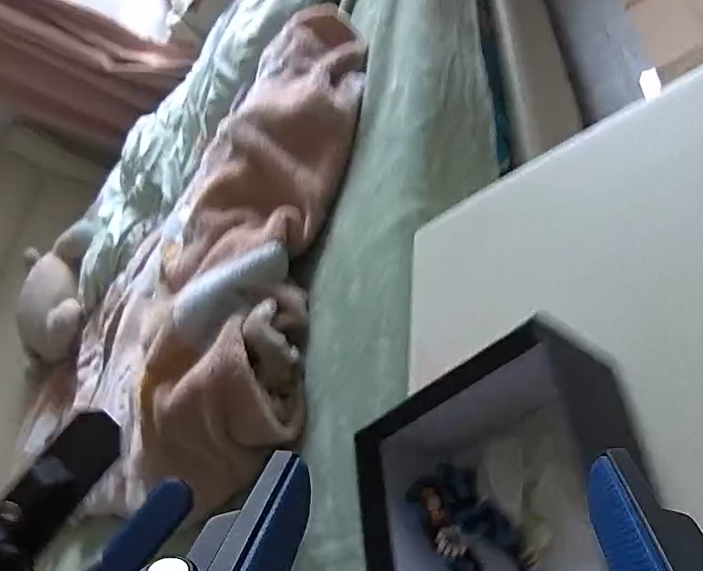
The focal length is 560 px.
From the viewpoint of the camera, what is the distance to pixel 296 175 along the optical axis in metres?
0.50

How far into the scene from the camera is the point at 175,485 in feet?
0.78

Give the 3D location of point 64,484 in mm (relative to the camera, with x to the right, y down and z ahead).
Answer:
(-76, 49, 124)

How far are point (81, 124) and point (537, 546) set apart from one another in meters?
2.44

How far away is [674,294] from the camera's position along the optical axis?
198 millimetres

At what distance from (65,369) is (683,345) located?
64.24 inches

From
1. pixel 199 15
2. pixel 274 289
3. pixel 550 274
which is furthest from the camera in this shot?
pixel 199 15

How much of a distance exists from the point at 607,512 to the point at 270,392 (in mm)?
331

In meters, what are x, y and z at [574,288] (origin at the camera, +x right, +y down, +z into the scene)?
(0.102, 0.001, 0.243)

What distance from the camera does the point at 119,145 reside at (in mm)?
2244

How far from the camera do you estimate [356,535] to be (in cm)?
30.0

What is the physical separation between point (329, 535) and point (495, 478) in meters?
0.14

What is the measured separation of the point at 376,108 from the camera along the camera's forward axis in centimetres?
51.9

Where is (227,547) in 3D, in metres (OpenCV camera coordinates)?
(-0.023, 0.044, 0.088)

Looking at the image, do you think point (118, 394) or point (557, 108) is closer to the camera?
point (118, 394)

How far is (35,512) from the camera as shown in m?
0.12

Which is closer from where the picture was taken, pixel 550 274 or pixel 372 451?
pixel 372 451

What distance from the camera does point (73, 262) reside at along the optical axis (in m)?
1.51

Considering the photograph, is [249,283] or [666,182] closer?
[666,182]

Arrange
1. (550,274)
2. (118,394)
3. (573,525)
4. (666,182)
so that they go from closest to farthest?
(573,525) < (666,182) < (550,274) < (118,394)

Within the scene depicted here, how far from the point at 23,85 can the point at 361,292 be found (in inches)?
87.10

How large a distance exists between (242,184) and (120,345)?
288 mm

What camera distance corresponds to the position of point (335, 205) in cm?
49.0
